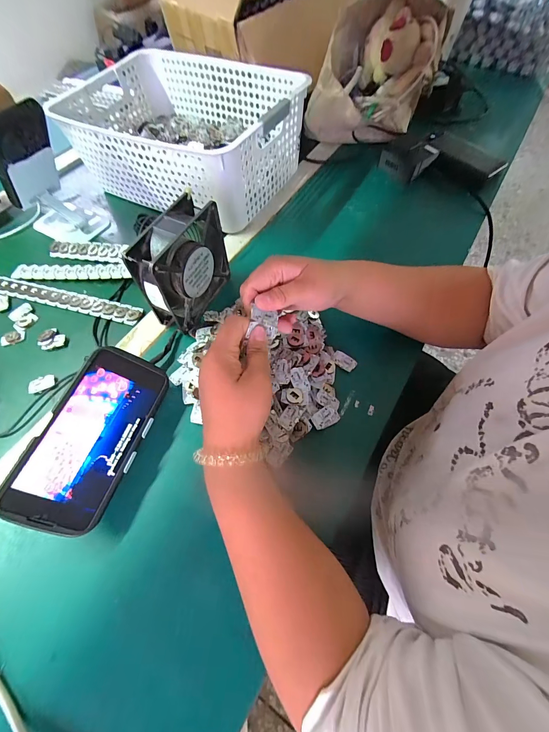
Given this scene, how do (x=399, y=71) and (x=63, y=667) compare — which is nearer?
(x=63, y=667)

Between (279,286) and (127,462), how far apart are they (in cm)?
23.1

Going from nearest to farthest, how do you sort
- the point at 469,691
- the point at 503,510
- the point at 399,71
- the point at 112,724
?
the point at 469,691
the point at 503,510
the point at 112,724
the point at 399,71

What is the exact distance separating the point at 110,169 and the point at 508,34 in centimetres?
98.5

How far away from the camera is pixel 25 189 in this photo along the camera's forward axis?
48.8 centimetres

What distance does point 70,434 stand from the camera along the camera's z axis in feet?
0.926

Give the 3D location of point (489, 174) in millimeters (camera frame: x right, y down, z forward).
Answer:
(378, -335, 532)

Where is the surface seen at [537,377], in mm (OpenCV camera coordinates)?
(203, 10, 228)

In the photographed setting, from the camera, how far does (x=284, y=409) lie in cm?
32.1

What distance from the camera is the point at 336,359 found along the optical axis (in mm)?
372

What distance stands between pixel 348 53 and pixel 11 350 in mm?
702

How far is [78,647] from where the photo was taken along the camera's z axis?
0.815 feet

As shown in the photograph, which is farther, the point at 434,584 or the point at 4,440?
the point at 4,440

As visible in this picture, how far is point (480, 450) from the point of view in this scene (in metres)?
0.250

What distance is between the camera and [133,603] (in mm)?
267

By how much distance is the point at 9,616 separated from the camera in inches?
9.99

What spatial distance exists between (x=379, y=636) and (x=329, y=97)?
0.718 m

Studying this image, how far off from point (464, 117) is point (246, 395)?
0.825 m

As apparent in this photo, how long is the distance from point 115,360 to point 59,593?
0.221 metres

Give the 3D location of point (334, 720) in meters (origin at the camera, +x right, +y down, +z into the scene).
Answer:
(0.036, 0.214, 0.172)

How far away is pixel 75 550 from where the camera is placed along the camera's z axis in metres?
0.277

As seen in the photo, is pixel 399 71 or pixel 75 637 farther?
pixel 399 71

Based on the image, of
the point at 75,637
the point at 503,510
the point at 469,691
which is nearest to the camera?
the point at 469,691
